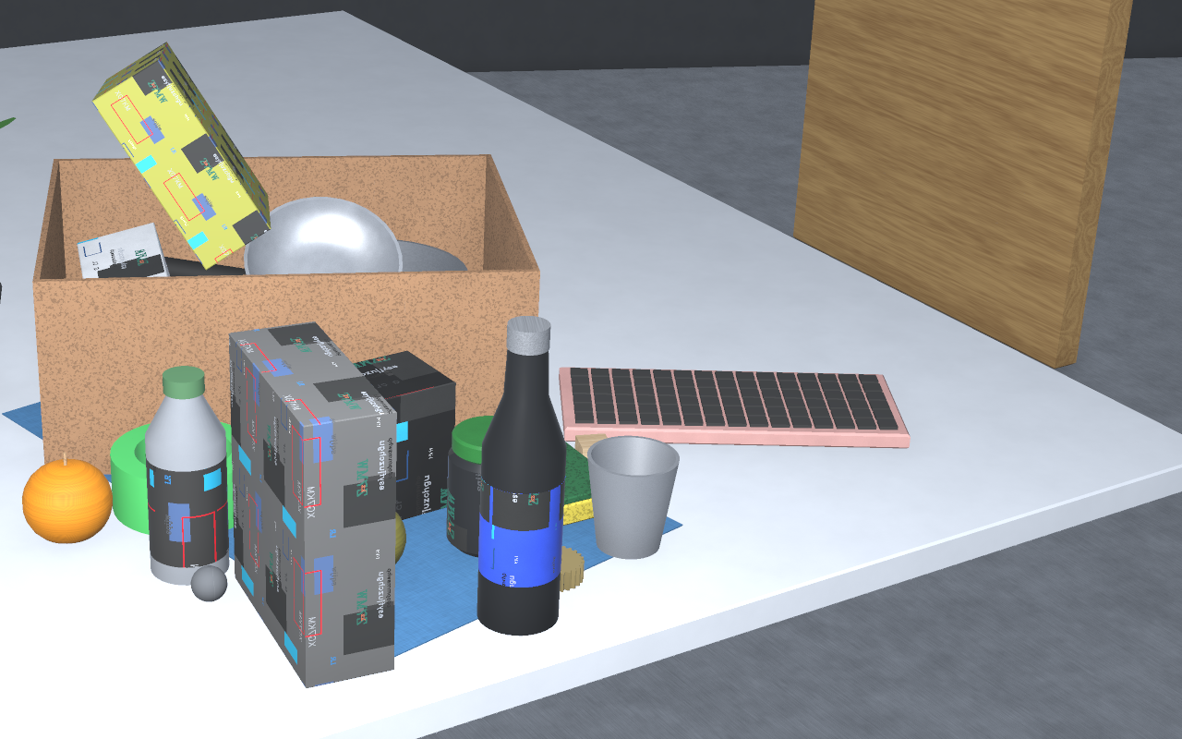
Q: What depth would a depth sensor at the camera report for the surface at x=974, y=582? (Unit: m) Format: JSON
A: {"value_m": 2.92}
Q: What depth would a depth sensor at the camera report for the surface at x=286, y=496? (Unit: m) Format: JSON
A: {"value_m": 1.39}
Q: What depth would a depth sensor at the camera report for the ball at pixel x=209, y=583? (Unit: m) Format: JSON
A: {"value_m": 1.50}
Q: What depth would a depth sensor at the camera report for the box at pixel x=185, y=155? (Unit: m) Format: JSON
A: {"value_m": 1.68}
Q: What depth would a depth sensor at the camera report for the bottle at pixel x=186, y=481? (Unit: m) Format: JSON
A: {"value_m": 1.50}
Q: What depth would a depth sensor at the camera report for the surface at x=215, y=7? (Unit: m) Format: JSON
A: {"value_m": 4.93}
